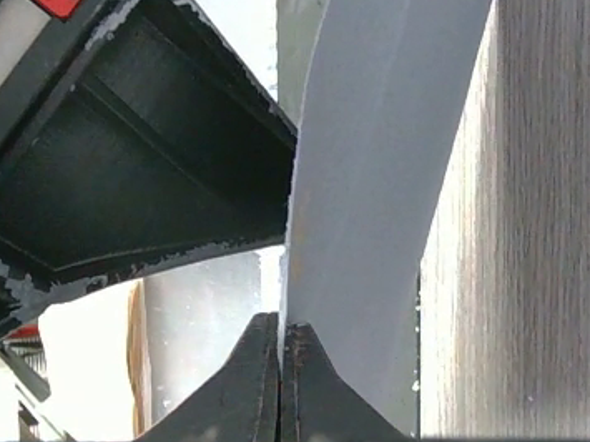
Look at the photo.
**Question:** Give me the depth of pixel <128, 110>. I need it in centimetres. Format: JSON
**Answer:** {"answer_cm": 13.2}

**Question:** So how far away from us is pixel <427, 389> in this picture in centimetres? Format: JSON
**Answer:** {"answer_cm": 28.8}

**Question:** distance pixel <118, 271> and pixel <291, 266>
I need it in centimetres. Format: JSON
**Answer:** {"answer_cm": 3.7}

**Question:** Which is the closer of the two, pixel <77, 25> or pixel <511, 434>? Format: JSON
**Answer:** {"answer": "pixel <77, 25>"}

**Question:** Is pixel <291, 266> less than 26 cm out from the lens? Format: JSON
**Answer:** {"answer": true}

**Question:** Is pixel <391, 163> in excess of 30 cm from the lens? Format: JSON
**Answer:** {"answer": false}

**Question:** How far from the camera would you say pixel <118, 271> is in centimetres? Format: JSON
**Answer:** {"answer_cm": 13.8}

